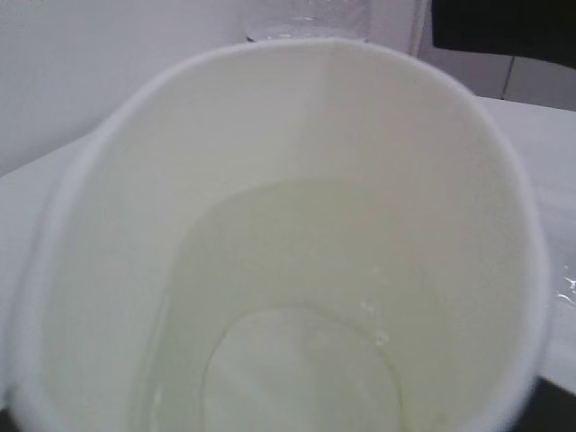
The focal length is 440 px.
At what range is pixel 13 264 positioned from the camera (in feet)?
0.89

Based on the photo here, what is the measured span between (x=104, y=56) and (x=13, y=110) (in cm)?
10.3

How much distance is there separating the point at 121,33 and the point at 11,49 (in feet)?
0.37

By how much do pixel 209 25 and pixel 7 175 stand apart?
0.30 m

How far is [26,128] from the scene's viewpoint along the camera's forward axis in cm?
37.1

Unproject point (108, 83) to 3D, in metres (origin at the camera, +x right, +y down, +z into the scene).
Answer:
(-0.176, -0.115, 0.436)

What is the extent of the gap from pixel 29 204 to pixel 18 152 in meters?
0.07

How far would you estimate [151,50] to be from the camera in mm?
477

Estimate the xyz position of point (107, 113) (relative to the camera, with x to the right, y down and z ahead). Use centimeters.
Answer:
(-18.0, -8.7, 44.4)

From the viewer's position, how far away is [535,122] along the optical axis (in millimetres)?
482

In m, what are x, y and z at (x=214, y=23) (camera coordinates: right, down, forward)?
(-0.093, -0.224, 0.563)

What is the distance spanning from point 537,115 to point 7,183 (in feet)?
1.73

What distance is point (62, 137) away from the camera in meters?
0.41

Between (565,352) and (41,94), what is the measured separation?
0.41 meters

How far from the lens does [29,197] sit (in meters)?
0.33

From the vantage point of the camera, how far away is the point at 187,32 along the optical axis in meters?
0.52

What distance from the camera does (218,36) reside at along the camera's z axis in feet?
1.89

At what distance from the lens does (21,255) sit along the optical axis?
27.8 centimetres
